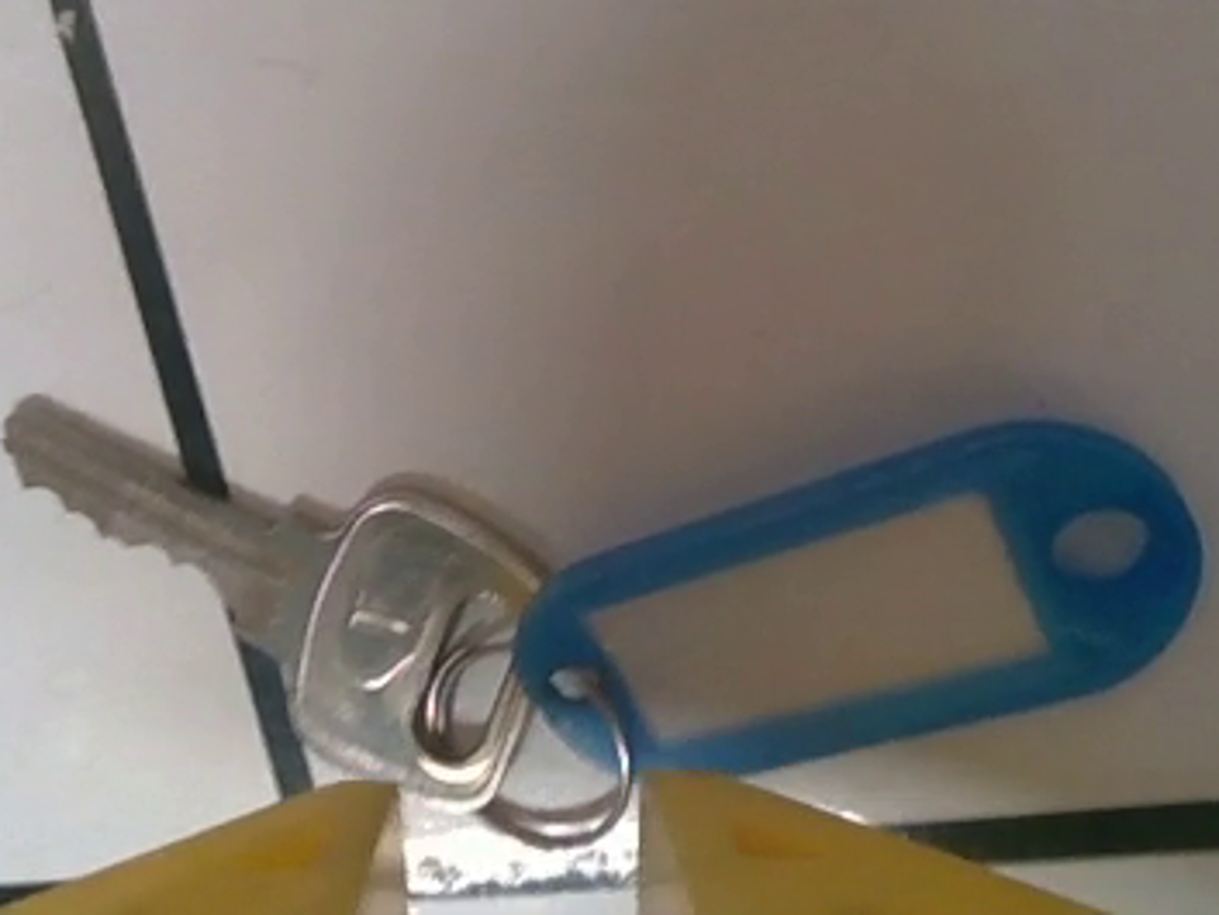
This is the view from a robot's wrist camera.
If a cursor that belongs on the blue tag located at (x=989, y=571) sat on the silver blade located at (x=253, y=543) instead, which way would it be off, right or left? left
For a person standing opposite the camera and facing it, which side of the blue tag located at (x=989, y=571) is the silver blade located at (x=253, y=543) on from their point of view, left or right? right
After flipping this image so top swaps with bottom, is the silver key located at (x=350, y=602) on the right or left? left
